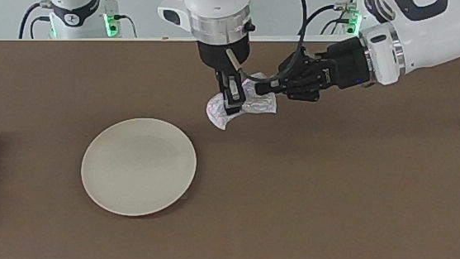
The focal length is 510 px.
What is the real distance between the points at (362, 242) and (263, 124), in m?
0.33
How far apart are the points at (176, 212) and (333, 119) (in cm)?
40.1
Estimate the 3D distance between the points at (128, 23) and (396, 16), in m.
0.87
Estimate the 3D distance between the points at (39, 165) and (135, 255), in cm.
28.7
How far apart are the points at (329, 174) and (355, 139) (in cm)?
10.8
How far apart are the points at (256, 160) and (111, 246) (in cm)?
33.2
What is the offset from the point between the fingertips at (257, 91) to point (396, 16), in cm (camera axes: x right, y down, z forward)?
21.4, -11.0, -4.9
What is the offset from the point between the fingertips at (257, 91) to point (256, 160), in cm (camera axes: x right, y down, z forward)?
0.8, 12.2, 21.4
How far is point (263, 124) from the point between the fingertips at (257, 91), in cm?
27.6
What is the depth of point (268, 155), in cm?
105.6
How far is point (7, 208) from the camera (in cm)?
97.1
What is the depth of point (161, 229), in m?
0.95
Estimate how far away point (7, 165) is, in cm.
102.6
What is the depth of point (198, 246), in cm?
93.5
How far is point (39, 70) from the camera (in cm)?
117.9
